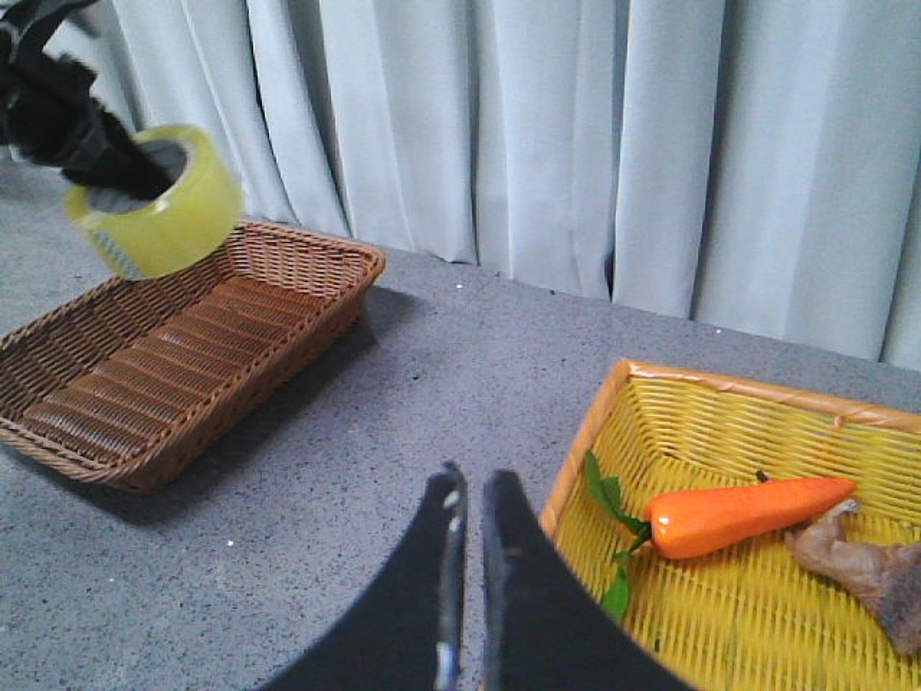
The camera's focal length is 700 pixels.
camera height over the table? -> 40.3 centimeters.
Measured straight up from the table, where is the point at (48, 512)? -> 0.0 centimeters.
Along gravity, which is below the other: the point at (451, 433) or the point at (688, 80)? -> The point at (451, 433).
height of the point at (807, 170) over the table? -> 16.5 centimeters.
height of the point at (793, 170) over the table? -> 16.1 centimeters.
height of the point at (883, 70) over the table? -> 24.4 centimeters.
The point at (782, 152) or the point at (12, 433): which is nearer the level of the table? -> The point at (12, 433).
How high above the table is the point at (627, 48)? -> 24.8 centimeters.
